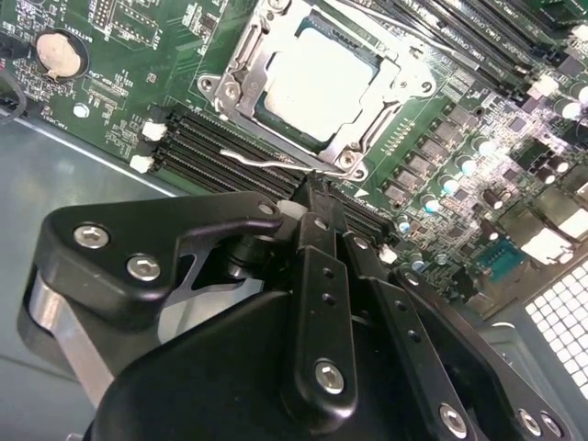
Set the gripper width for the cpu near (318,82): how wide is it? Measure in centimeters. Return JSON. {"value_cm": 4.6}
Of the two, the thin silver lever near (275,163) and the cover near (405,73), which is closest to the camera? Return JSON. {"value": "cover"}
distance from camera to the cpu near (318,82)? Measure in centimeters. Return JSON. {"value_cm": 17.2}
